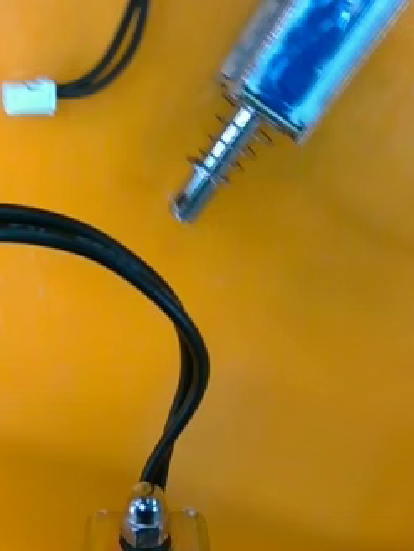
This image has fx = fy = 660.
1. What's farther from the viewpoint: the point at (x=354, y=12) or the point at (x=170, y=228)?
The point at (x=170, y=228)
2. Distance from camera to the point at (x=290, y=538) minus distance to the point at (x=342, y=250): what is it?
36 millimeters
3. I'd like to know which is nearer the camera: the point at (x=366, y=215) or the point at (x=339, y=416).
The point at (x=366, y=215)
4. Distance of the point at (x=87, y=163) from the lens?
125 millimeters
